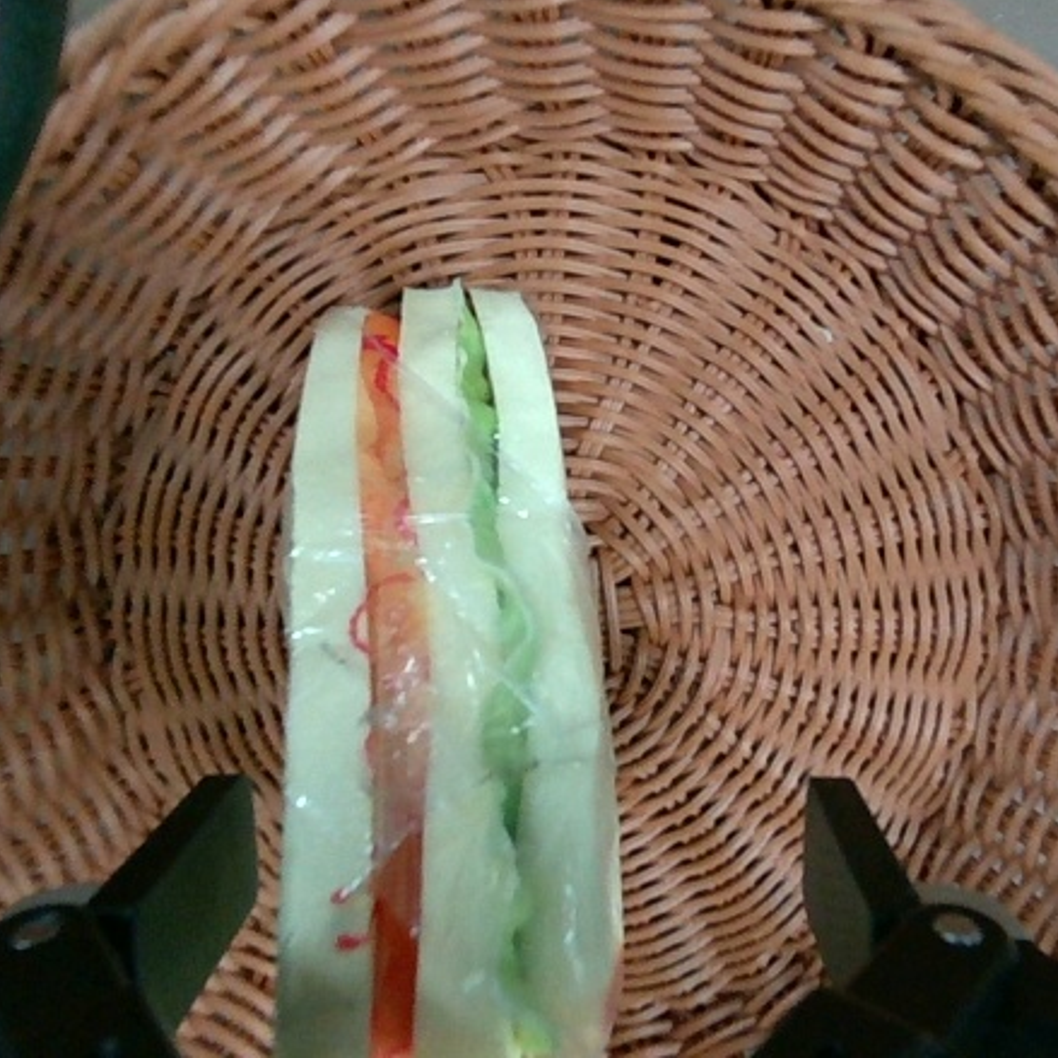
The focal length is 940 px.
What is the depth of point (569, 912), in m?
0.135
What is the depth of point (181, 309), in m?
0.213
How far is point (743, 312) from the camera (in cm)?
21.7
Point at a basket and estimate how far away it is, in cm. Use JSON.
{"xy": [912, 384], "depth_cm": 21.9}
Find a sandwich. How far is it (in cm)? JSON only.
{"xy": [447, 625], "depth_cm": 14.8}
